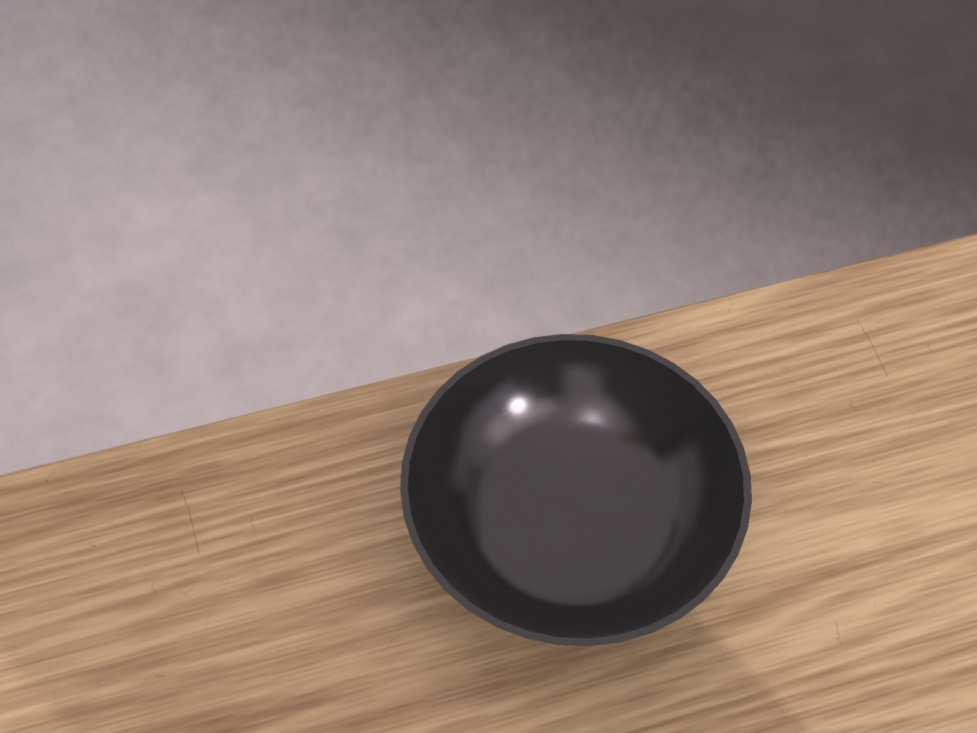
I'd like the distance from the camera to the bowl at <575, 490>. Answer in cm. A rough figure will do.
It's roughly 69 centimetres from the lens.
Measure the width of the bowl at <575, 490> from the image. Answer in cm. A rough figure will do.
About 13 centimetres.
